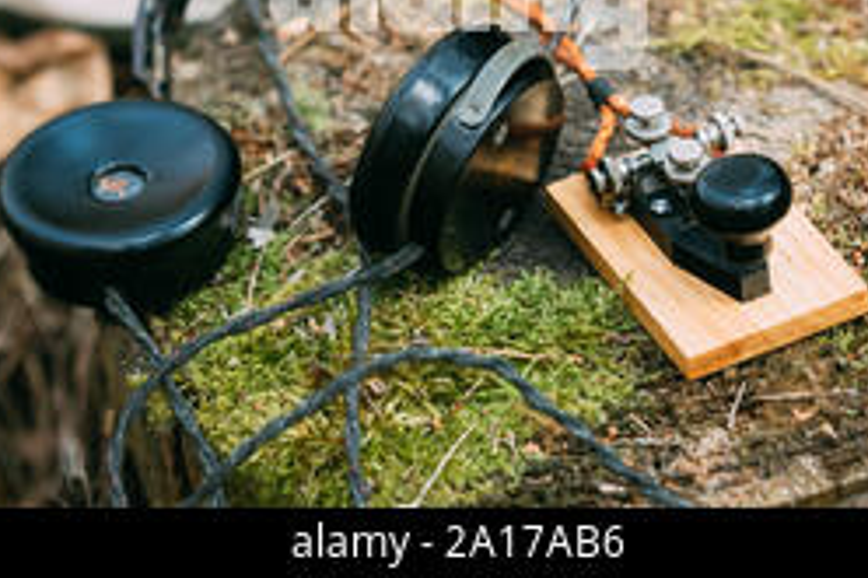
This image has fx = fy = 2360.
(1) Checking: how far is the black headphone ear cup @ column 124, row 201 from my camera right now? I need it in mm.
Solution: Depth: 619 millimeters.
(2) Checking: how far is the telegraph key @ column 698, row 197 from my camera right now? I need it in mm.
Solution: Depth: 588 millimeters.
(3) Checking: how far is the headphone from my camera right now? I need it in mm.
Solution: Depth: 586 millimeters.
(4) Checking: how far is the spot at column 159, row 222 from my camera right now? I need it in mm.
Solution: Depth: 611 millimeters.
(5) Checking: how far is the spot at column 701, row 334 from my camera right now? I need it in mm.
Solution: Depth: 600 millimeters.
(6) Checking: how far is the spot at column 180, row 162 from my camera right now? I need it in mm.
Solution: Depth: 632 millimeters.
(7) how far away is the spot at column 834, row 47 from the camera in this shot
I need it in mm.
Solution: It's roughly 699 millimeters from the lens.
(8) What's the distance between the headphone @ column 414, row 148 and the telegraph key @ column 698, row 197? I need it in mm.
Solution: Looks like 72 millimeters.
